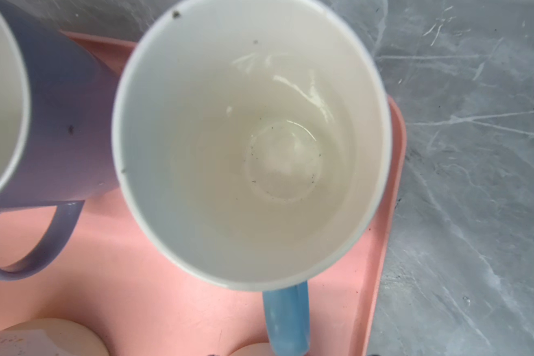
The light blue cup at (289,176) is roughly 8.2 centimeters across.
In this image, the depth of the blue mug at (51,100) is roughly 10.8 centimeters.
Seen from the camera, the light blue cup at (289,176) lies at a depth of 17.7 centimeters.
